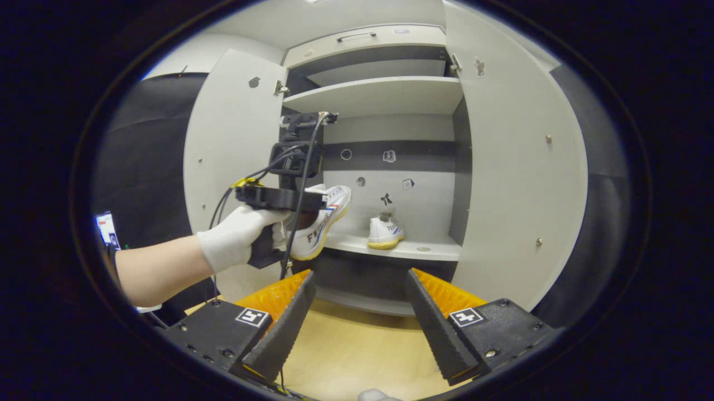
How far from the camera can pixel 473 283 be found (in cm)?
22.7

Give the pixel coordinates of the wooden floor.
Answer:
[357, 351]

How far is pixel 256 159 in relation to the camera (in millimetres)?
370

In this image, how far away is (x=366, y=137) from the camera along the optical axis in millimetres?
618

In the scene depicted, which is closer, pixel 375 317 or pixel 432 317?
pixel 432 317

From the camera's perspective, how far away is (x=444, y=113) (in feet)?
1.602

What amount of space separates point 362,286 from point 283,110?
0.670 m

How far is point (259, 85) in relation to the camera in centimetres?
30.8

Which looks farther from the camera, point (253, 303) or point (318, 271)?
point (318, 271)

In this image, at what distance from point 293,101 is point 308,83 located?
0.643ft

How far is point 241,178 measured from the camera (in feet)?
1.109

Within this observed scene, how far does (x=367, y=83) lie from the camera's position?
0.329m

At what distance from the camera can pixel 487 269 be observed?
0.192 meters

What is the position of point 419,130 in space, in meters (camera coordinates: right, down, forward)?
(0.212, -0.297, 0.548)

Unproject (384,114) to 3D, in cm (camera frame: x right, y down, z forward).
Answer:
(9.3, -37.5, 57.0)

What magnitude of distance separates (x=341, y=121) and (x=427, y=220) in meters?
0.542

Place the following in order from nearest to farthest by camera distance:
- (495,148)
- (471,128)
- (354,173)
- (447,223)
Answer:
(495,148) < (471,128) < (447,223) < (354,173)

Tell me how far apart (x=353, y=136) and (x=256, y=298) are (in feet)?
2.156
